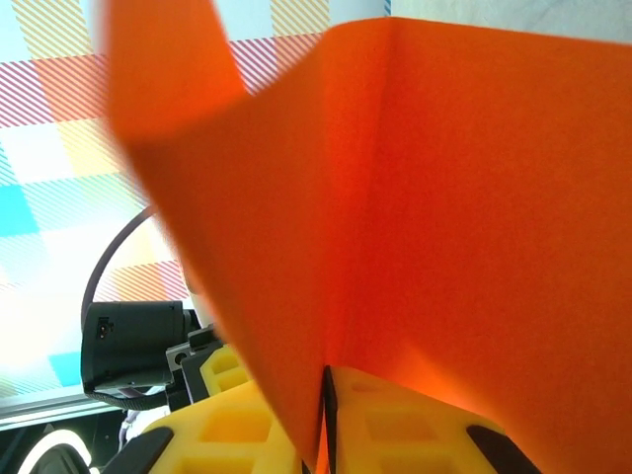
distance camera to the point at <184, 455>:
5.7 cm
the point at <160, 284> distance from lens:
65.6 cm
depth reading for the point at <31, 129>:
55.1 cm
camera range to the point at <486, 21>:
32.4 cm
